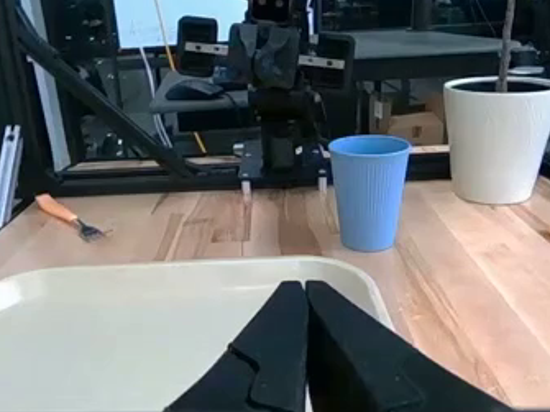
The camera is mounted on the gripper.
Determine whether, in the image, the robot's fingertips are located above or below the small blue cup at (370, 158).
below
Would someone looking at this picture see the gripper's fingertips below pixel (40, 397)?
no
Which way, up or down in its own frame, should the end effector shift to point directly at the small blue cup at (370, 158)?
down
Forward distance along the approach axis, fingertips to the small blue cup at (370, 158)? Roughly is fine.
approx. 16 inches
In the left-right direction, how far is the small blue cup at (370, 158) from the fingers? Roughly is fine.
right 4 inches
